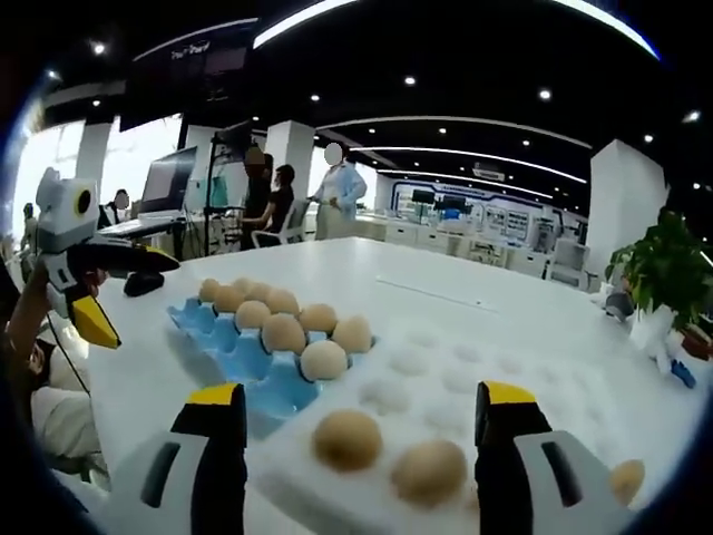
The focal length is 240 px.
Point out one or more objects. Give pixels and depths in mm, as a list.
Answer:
- white tray (445, 369): 202 mm

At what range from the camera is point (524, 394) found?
0.073 m

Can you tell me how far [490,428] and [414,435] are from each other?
0.280 feet

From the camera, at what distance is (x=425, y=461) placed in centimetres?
9.2

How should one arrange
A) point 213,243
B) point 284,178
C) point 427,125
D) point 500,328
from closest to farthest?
point 500,328
point 213,243
point 284,178
point 427,125

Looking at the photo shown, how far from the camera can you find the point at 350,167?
7.190ft

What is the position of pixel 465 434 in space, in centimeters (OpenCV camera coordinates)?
(7.3, 11.0, 12.6)

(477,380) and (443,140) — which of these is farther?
(443,140)

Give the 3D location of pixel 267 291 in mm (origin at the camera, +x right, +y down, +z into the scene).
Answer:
(-119, 19, 287)

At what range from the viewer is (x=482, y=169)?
5.402 metres

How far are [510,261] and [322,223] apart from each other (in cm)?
220.3

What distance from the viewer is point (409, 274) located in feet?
2.149

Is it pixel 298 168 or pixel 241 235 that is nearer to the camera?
pixel 241 235

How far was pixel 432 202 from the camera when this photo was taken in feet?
18.435

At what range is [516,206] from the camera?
5522 millimetres

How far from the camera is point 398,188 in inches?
244.29

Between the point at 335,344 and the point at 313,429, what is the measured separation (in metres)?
0.080

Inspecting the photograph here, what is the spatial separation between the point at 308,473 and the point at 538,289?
89.7cm
